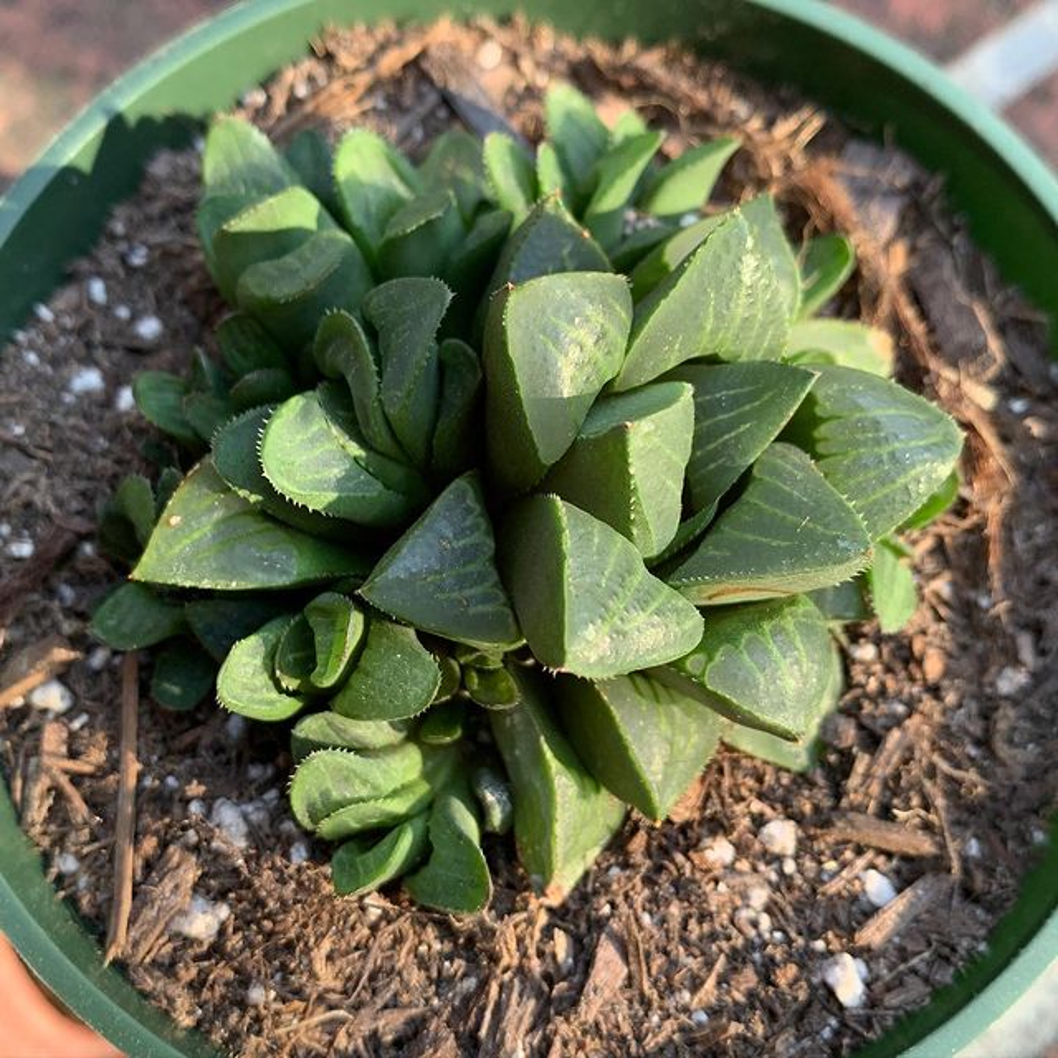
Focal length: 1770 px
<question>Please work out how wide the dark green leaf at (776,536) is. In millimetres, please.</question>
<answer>Roughly 11 mm</answer>
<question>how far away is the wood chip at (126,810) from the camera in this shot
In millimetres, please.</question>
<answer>Roughly 177 mm</answer>
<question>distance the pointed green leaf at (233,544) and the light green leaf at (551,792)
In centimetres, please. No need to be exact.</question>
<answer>Roughly 4 cm</answer>
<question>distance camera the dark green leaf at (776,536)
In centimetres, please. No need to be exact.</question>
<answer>Roughly 16 cm</answer>
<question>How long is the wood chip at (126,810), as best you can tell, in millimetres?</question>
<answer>Roughly 31 mm</answer>
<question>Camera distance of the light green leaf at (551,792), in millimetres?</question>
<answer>Roughly 169 mm</answer>
